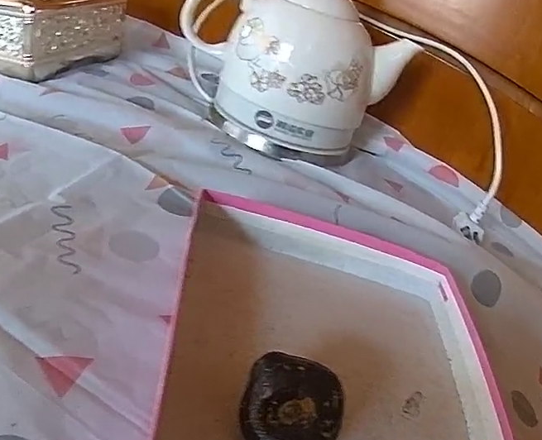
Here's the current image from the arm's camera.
So which is further, the point at <266, 2> or the point at <189, 353>?

point at <266, 2>

The point at <442, 114> — depth? Give it in m. Digits only.

0.571

What depth does the camera see the point at <29, 314> at? Give it in m. Digits only.

0.226

Range to the point at <186, 157>? Give it in m. Digits only.

0.423

What's the z-distance of the point at <110, 294> from the camera? Give it in m. Digits only.

0.260

how far away is the point at <489, 98> from the camera in this shot
Give it in m. Digits only.

0.468

